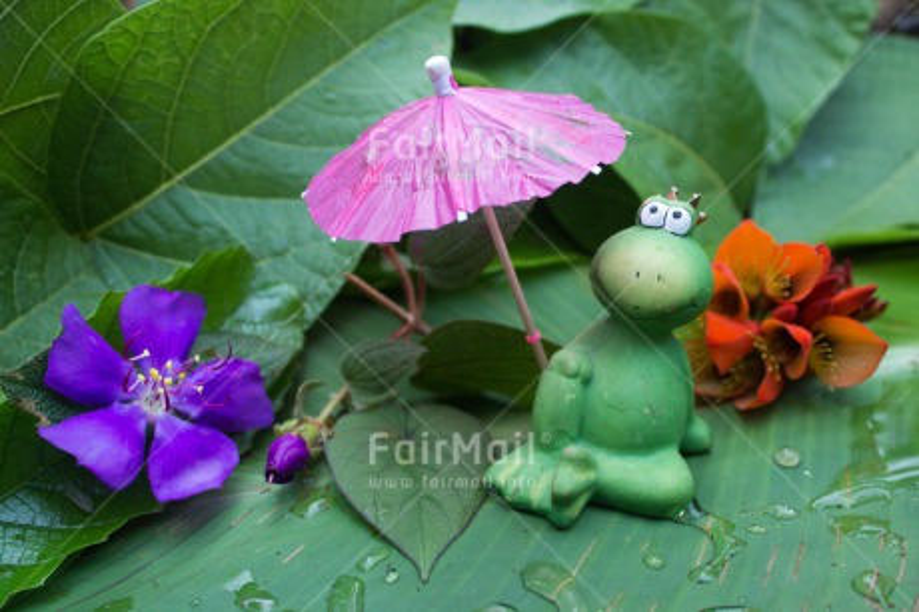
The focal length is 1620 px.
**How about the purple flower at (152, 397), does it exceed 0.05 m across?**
yes

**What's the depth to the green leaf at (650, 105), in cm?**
61.9 cm

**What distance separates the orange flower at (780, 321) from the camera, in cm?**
51.1 cm

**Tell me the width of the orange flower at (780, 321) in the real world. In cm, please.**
6.4 cm

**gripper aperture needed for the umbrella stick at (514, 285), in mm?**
2 mm

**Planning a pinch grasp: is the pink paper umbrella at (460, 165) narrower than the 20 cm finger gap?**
yes

